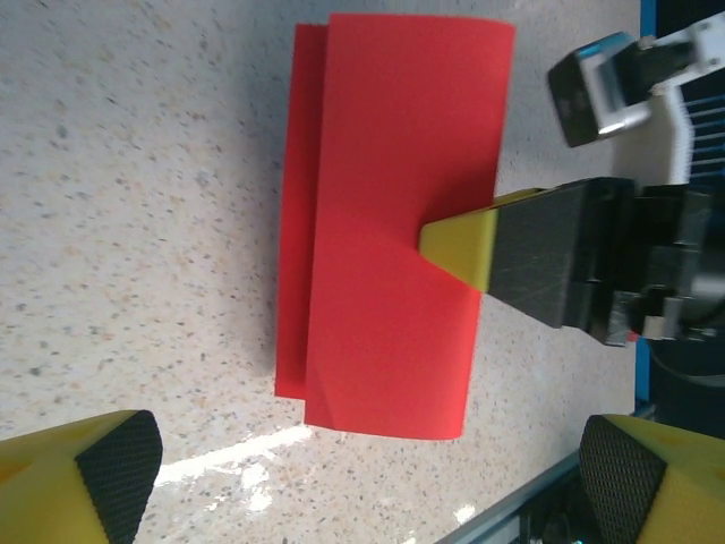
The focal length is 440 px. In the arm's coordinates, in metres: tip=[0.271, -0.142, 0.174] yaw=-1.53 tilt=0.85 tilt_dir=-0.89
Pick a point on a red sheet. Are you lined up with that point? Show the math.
Red sheet: pixel (414, 99)
Spot straight below the gripper: (146, 338)
Error right in the picture ≈ 0.085 m
Error up in the picture ≈ 0.110 m
Picture right, in the arm's axes = (cos(yaw), sin(yaw)) = (cos(-1.53), sin(-1.53)) = (0.041, -0.999)
Picture up, in the arm's axes = (-sin(yaw), cos(yaw)) = (0.999, 0.041)
Move = error right × picture right + error up × picture up = 0.085 × (0.041, -0.999) + 0.110 × (0.999, 0.041) = (0.113, -0.080) m
New position = tip + move = (0.271, -0.142) + (0.113, -0.080) = (0.384, -0.222) m
Length of the move = √(0.113² + (-0.080)²) = 0.138 m
Lined up (within 0.02 m)? 0.138 ≥ 0.02, so no
